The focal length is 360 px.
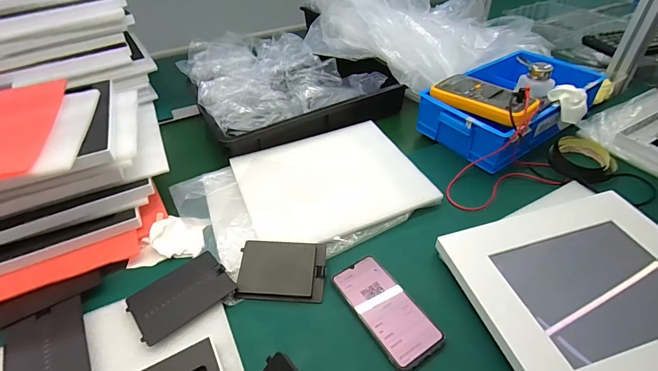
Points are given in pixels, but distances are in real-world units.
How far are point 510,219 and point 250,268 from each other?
0.381m

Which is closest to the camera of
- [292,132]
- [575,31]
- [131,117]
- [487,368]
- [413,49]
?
[487,368]

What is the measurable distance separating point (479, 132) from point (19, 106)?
0.741 m

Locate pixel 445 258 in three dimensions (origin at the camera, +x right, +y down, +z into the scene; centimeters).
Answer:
(15.9, 9.9, 49.6)

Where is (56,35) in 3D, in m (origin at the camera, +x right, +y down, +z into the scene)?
(-0.546, -0.300, 0.725)

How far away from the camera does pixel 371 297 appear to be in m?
0.468

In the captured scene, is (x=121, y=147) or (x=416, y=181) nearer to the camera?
(x=121, y=147)

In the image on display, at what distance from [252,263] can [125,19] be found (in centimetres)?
63.8

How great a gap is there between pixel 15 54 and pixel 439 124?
2.726ft

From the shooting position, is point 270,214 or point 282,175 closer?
point 270,214

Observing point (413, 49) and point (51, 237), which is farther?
point (413, 49)

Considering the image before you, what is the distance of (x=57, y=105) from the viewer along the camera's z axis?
565 millimetres

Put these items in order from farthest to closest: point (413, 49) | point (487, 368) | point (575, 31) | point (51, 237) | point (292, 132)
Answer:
point (575, 31)
point (413, 49)
point (292, 132)
point (51, 237)
point (487, 368)

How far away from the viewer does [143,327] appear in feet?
1.442

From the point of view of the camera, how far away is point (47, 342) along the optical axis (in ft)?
1.397

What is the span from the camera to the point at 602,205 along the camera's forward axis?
529 mm

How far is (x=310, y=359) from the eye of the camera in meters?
0.433

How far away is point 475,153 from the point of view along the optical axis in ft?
2.140

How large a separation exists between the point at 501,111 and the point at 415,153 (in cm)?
19.0

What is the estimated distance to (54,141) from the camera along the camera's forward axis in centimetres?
49.7

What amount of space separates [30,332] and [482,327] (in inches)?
21.46

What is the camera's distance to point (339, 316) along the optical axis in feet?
1.512

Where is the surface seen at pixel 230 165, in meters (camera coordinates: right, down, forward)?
(-0.183, -0.037, 0.671)
